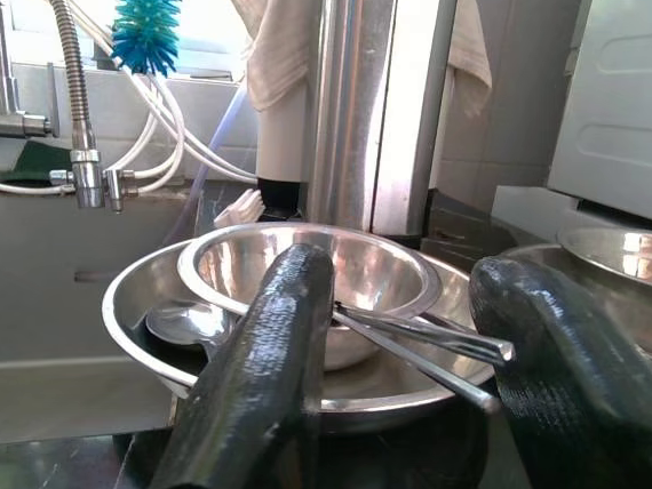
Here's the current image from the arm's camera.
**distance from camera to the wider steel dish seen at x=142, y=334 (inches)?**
7.9

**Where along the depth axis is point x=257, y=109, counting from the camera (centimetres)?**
46.3

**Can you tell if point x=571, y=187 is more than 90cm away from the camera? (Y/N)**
N

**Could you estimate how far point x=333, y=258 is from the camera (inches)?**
10.7

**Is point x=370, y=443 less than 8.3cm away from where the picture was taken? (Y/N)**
N

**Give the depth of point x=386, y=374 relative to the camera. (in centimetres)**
21.0

